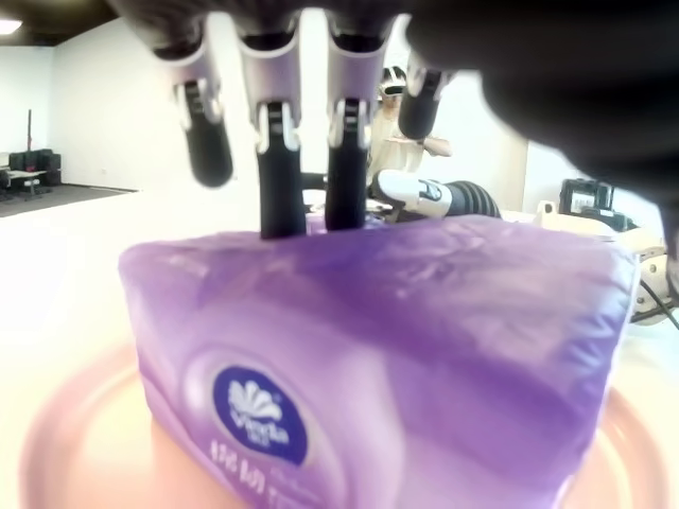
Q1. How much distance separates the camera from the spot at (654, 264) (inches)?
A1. 6.5 inches.

